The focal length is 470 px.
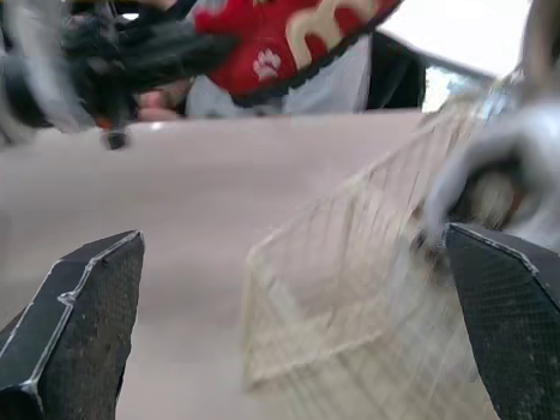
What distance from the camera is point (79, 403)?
6.6 cm

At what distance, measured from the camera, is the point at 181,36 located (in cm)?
28.1

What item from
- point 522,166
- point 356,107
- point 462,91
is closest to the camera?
point 522,166

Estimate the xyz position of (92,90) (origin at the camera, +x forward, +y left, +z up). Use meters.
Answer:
(0.275, 0.113, 0.072)

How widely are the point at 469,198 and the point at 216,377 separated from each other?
200mm

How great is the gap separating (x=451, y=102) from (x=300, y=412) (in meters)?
0.208

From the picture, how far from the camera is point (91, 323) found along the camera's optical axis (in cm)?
7.1

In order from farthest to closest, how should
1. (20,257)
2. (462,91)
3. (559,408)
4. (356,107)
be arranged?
1. (356,107)
2. (20,257)
3. (462,91)
4. (559,408)

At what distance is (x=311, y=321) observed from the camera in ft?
1.184

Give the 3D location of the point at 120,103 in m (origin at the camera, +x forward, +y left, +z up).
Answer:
(0.286, 0.100, 0.066)

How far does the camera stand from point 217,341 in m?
0.335

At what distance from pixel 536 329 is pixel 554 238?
12.3cm

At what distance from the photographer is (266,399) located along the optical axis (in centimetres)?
30.4

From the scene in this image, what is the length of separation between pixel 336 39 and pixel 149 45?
0.114 m

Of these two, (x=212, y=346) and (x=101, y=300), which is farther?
(x=212, y=346)

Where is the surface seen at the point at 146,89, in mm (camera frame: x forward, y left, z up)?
(286, 83, 75)

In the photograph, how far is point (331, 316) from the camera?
1.201 feet

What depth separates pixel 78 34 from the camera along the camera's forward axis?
0.267 meters

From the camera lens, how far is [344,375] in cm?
32.4

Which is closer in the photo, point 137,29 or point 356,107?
point 137,29

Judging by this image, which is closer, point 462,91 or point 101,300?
point 101,300

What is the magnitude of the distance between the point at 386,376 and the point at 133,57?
0.869ft

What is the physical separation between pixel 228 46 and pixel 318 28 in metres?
0.056
